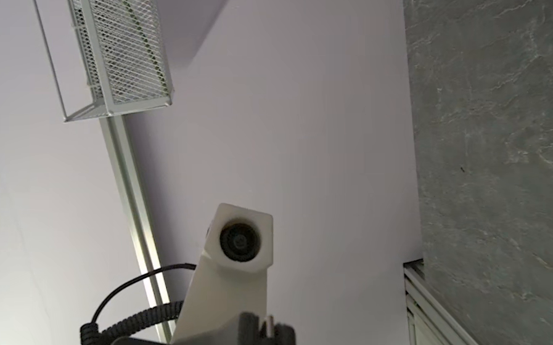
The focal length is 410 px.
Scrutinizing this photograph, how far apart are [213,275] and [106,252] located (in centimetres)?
45.7

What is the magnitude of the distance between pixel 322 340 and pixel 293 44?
0.443 m

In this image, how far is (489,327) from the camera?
1.537ft

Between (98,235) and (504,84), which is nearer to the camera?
(504,84)

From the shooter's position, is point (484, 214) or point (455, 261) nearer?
point (484, 214)

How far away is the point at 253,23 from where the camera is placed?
0.544m

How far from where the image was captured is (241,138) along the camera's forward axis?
22.84 inches

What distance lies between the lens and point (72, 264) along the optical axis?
58.1cm

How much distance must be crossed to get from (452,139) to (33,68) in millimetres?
509

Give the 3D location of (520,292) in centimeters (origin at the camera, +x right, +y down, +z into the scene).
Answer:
(22.7, 10.5, 40.5)

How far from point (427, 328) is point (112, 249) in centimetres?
47.8

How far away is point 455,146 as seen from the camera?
0.463 meters

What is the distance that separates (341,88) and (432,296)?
0.302 meters

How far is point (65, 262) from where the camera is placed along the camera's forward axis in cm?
57.8

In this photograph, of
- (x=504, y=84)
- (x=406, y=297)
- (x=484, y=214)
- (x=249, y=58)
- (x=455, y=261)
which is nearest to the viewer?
(x=504, y=84)

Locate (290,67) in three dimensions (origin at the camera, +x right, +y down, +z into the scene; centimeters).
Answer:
(1.7, -13.3, 56.5)

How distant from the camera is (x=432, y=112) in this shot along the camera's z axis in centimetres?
49.6

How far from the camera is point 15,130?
0.524 m

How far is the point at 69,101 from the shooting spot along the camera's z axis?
525 mm

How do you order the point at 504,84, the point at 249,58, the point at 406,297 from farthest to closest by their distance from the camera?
the point at 406,297 > the point at 249,58 > the point at 504,84

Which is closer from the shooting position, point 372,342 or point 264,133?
point 264,133

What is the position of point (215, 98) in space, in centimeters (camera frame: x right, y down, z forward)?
(-8.5, -9.4, 56.1)

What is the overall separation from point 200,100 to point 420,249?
15.93 inches
